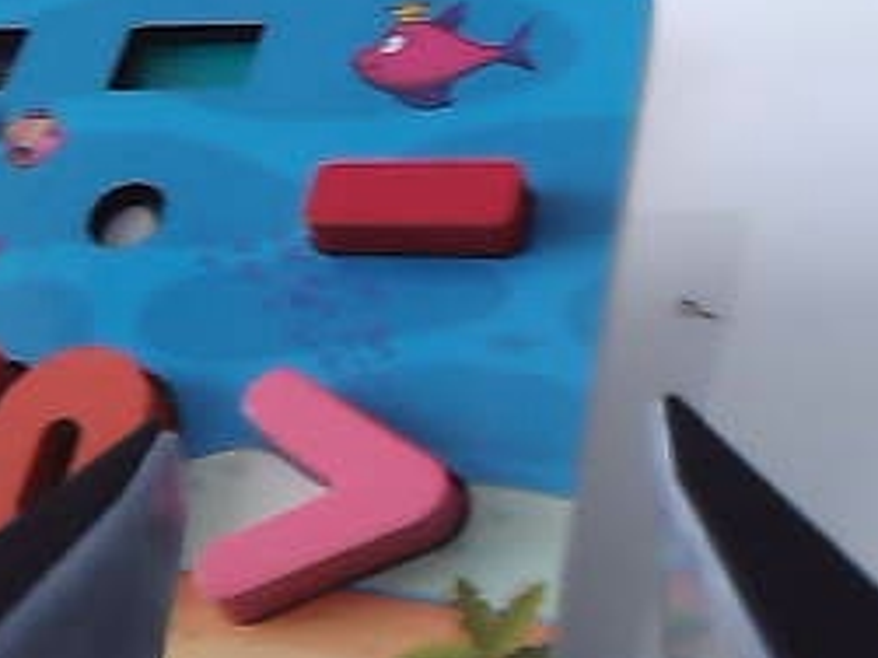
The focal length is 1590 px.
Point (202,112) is 6.2 centimeters above the work surface.
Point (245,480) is 4.0 centimeters above the work surface.
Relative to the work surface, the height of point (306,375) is 5.0 centimeters.
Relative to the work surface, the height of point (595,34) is 6.5 centimeters.
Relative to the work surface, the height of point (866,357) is 0.0 centimeters.
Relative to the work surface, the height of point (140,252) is 5.3 centimeters.
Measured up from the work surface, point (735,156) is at 0.0 centimeters.
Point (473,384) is 4.5 centimeters above the work surface.
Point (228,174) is 5.8 centimeters above the work surface.
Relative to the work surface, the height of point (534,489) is 3.9 centimeters.
